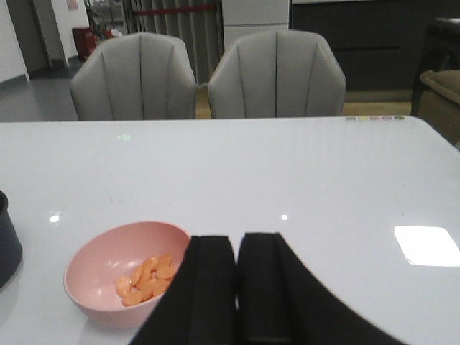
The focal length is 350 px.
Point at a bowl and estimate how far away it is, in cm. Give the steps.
Pixel: (111, 256)
Edges: (92, 319), (149, 221)
Apparent size = sqrt((149 - 92)^2 + (319 - 221)^2) = 113 px
True size ≈ 12.9 cm
Distance = focal length * true size / apparent size = 350 * 12.9 / 113 = 40.0 cm
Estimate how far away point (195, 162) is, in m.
0.707
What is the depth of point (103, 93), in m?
1.391
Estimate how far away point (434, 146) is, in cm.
70.8
